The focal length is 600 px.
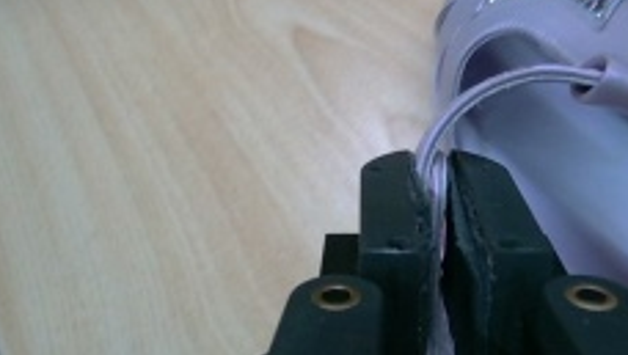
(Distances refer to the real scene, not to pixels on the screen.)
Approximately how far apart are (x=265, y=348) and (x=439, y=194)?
0.08 meters

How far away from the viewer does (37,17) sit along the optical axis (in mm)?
267

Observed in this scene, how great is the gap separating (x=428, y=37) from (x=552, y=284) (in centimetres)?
14.4

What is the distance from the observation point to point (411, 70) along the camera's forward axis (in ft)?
0.63

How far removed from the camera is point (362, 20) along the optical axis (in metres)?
0.21

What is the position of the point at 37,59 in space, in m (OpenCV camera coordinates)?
(-0.110, -0.048, 0.251)

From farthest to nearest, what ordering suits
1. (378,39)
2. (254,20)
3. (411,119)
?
(254,20), (378,39), (411,119)

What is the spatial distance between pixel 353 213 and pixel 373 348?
0.362ft

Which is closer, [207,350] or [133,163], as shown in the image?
[207,350]

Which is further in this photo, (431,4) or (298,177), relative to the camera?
(431,4)

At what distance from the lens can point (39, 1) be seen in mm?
273

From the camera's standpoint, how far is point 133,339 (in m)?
0.17

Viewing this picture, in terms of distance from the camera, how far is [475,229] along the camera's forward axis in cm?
8.0

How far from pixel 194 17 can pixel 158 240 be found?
0.10m

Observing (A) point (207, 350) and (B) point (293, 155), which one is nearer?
(A) point (207, 350)

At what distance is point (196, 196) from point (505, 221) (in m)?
0.13

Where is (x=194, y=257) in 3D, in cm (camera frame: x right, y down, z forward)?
(-3.4, 2.3, 17.9)

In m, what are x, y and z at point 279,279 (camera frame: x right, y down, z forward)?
(-0.009, 0.028, 0.167)

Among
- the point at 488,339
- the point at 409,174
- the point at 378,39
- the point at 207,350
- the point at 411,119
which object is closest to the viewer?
the point at 488,339

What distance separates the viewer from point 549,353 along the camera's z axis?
6.4 centimetres

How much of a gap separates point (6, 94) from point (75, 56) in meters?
0.03

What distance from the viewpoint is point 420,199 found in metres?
0.09

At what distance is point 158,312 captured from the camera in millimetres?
173
